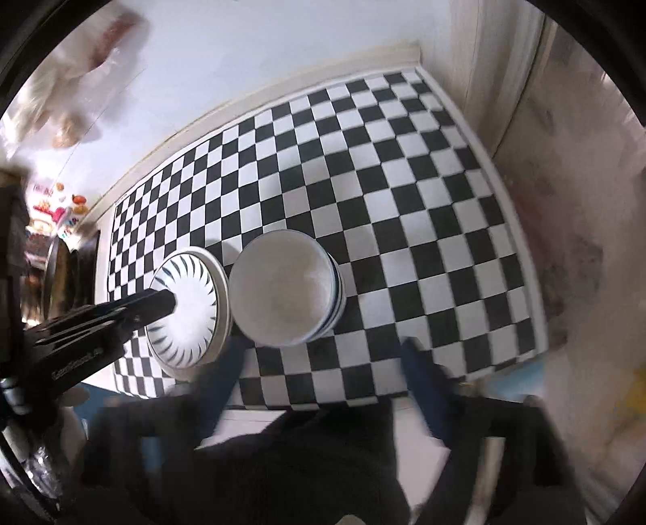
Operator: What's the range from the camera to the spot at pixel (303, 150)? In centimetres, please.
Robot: Approximately 37.2 cm.
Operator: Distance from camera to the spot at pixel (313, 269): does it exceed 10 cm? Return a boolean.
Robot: True
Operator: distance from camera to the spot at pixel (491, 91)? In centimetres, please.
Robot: 26.0 cm.
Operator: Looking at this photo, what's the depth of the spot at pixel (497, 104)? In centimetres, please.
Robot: That's 27.7 cm.
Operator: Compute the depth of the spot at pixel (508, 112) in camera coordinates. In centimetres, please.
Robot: Approximately 27.4 cm.
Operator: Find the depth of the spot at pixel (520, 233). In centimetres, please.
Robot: Roughly 25.8 cm from the viewpoint.
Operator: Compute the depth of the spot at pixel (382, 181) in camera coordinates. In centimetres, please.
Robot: Roughly 32.7 cm from the viewpoint.
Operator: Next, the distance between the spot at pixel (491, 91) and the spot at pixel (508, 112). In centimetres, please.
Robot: Roughly 5.1 cm.
